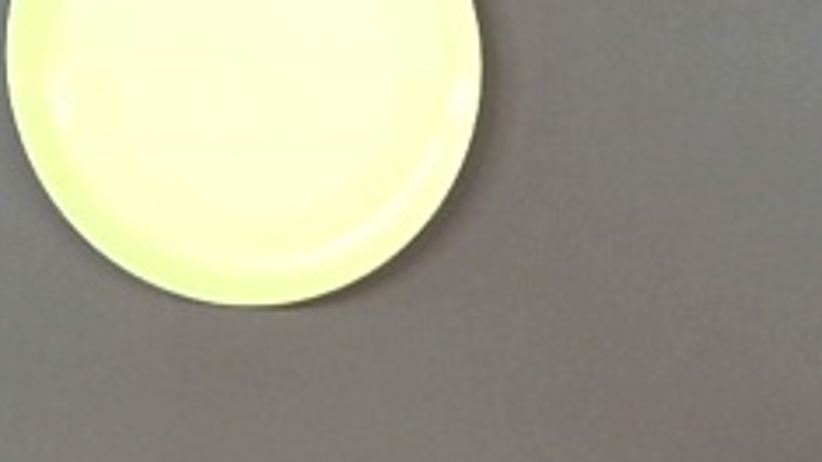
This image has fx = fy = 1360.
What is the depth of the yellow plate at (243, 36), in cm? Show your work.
True size ≈ 18.7 cm
Edges: (8, 59), (480, 59)
Size in pixels = 480 - 8 = 472 px
Depth = focal length × true size / size in pixels = 1360 × 18.7 / 472 = 53.9 cm
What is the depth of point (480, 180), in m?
0.552
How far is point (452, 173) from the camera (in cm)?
54.1
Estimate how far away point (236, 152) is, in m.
0.548
